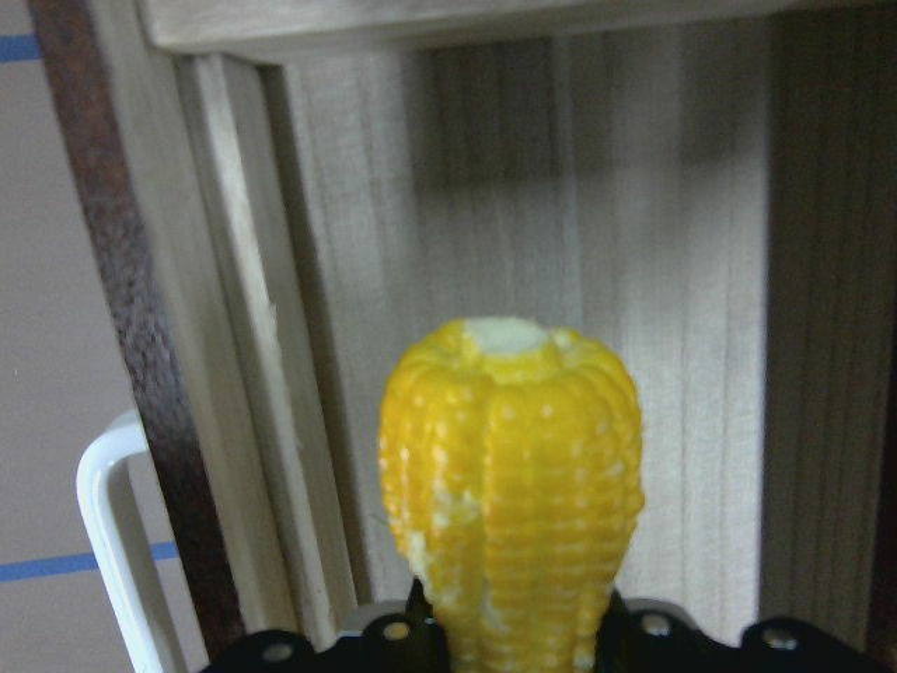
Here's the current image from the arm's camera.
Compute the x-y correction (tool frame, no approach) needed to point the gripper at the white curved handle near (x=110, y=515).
3.7 inches left, 0.7 inches up

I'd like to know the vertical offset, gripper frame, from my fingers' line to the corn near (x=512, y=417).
2.0 inches up

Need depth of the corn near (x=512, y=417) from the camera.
about 4.1 inches

